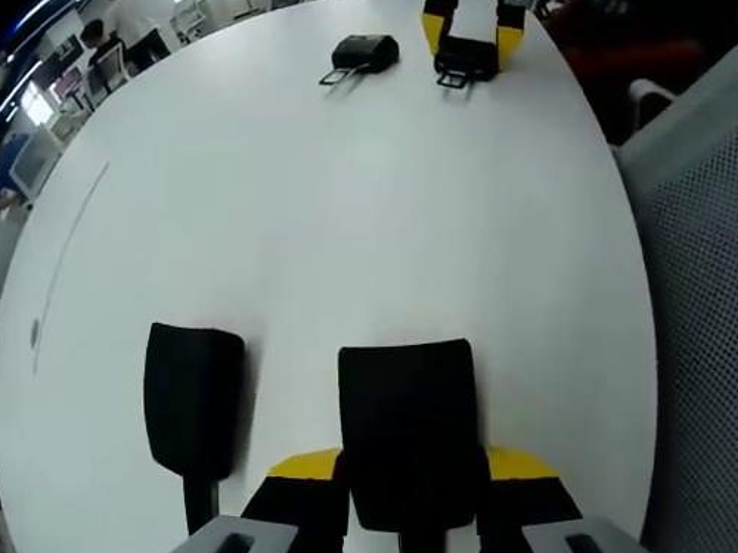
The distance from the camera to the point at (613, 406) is 11 cm.
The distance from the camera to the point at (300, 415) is 13 cm.
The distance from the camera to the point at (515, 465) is 8 cm.
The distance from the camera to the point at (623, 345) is 12 cm.
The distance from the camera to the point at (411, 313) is 15 cm.
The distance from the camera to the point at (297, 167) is 20 cm.
